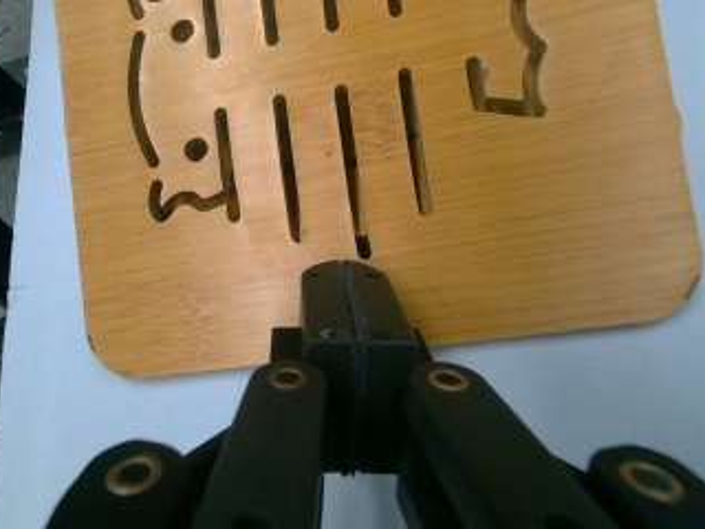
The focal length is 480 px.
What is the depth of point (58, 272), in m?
0.142
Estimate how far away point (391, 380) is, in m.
0.072
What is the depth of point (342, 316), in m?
0.078
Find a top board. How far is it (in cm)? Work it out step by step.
Pixel: (430, 137)
Opposite edges: (73, 191), (680, 129)
Apparent size = √((680 - 73)² + (191 - 129)²) = 610 px
Real size ≈ 15.2 cm
Depth = focal length × real size / apparent size = 480 × 15.2 / 610 = 12.0 cm
